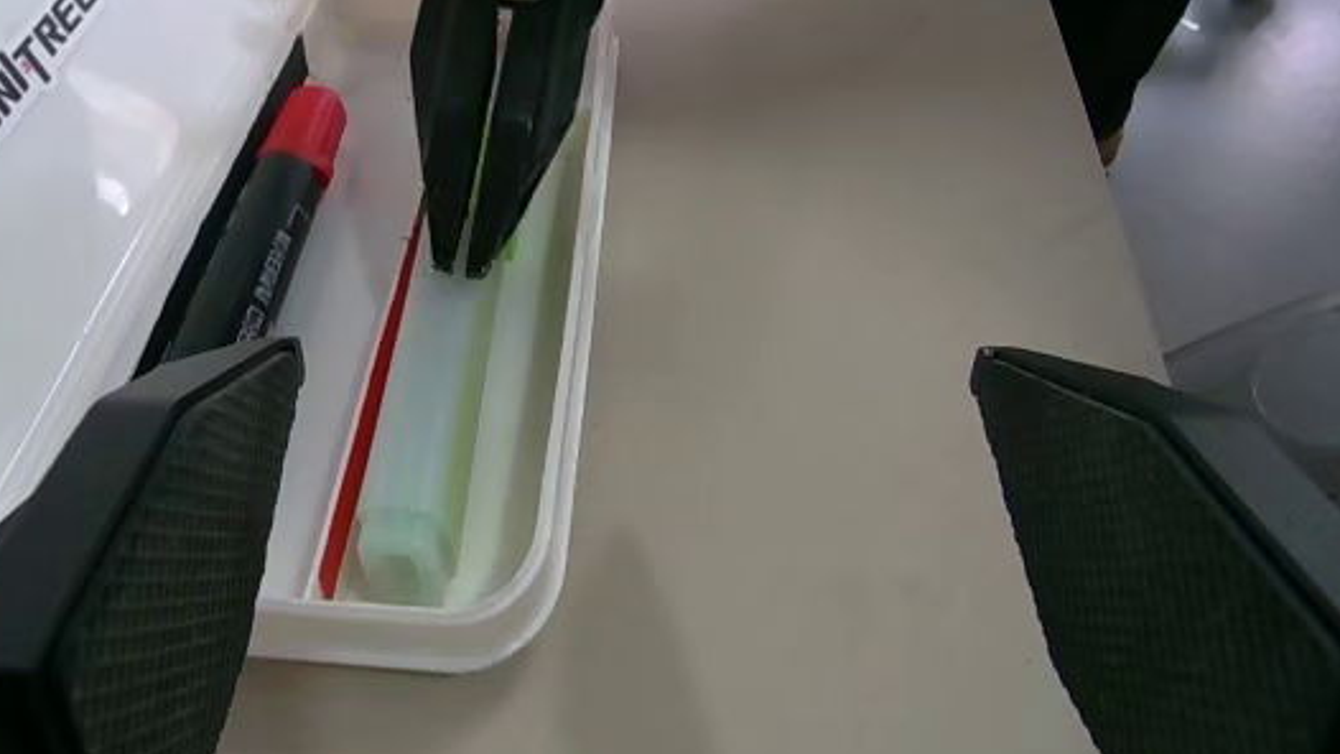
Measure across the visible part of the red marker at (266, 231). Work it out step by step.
Real size ≈ 1.8 cm
Edges: (232, 216), (301, 248)
Size in the image = √((301 − 232)² + (248 − 216)²) = 76 px
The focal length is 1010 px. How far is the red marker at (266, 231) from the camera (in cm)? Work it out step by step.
Distance = focal length × real size / size in the image = 1010 × 1.8 / 76 = 23.9 cm
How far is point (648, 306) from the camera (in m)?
0.222
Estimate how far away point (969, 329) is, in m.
0.218
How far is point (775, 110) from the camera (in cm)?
26.7
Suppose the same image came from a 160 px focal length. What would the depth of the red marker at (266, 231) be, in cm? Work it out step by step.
Distance = focal length × real size / size in the image = 160 × 1.8 / 76 = 3.8 cm
